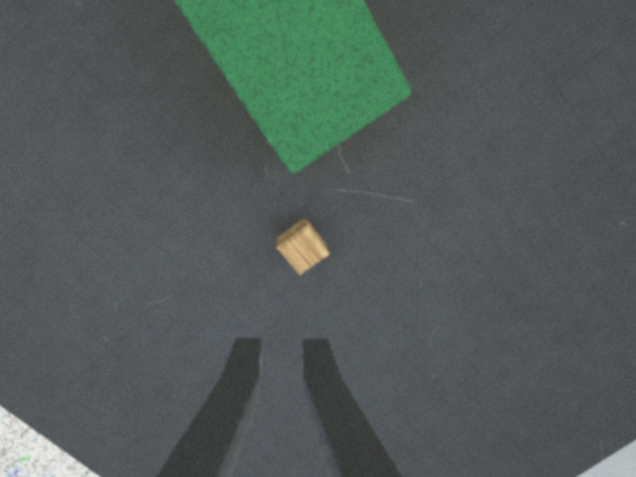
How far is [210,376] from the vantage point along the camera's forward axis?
0.811 feet

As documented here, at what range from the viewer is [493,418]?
0.275 m

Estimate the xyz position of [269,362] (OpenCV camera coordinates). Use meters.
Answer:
(-0.028, 0.070, 0.248)

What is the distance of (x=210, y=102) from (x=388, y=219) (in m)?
0.105

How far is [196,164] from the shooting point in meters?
0.211

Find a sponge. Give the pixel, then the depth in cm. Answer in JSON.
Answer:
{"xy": [286, 35], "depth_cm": 16.7}

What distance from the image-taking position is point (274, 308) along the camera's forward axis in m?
0.238

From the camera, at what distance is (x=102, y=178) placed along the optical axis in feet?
0.684

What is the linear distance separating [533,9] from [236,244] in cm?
17.4

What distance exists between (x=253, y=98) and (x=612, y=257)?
20.9 cm

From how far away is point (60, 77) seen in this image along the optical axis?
0.194 m

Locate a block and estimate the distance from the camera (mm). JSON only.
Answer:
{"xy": [302, 247], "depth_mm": 210}

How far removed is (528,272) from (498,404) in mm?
86

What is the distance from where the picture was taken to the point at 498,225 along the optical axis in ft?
0.776

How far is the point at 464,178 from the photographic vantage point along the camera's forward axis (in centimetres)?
22.7

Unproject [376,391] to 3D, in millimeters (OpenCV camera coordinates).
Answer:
(34, 90, 261)
